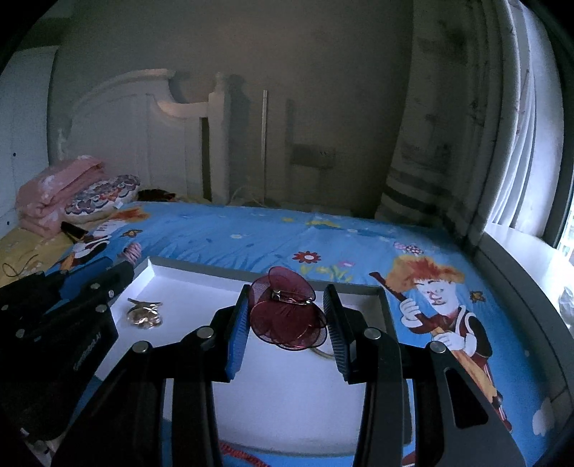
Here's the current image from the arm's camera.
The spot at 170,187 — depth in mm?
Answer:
955 mm
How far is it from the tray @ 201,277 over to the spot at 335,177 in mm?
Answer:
761 mm
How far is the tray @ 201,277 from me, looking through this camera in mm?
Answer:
250 mm
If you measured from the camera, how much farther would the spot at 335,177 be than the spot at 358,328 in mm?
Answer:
806 mm
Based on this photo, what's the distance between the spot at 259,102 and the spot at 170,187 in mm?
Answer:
579 mm
